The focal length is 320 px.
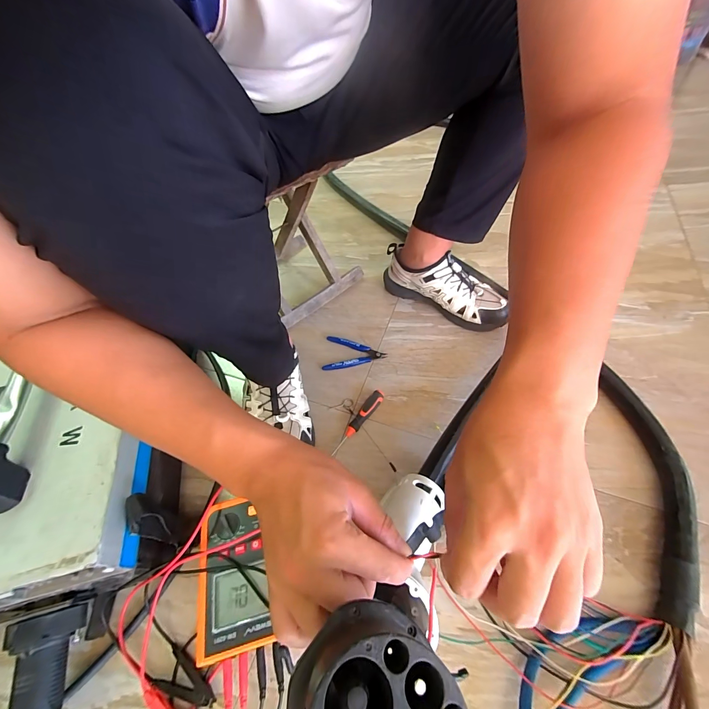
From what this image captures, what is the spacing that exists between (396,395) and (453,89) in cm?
43.6

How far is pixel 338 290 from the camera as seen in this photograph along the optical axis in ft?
2.40

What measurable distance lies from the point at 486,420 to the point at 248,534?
0.35 metres

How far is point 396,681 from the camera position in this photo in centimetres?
12.3

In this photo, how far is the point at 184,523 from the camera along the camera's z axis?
1.463 feet

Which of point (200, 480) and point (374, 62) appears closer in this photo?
point (374, 62)

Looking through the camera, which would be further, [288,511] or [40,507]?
[40,507]

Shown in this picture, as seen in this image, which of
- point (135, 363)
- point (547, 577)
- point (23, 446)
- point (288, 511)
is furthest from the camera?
point (23, 446)

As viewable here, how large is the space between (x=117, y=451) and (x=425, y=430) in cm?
42.0

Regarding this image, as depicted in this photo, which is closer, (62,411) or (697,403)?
(62,411)

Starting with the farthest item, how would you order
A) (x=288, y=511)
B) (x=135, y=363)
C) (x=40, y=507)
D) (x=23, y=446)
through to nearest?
(x=23, y=446)
(x=40, y=507)
(x=135, y=363)
(x=288, y=511)

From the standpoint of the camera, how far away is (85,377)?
0.763 ft

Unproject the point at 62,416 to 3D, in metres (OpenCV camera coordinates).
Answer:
(-0.373, 0.079, 0.408)

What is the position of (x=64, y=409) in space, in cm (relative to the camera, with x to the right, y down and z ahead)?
(-37.7, 7.1, 41.7)

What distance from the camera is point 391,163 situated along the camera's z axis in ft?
3.79

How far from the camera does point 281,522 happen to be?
20.8 centimetres

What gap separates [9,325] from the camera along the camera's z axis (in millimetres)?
212

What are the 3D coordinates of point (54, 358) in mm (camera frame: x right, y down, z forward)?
(-214, 3, 228)

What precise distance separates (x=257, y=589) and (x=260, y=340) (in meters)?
0.29

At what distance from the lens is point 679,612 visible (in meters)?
0.35

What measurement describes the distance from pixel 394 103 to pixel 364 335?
1.232ft

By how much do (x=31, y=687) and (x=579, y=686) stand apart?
0.57 meters

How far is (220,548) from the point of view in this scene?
15.44 inches
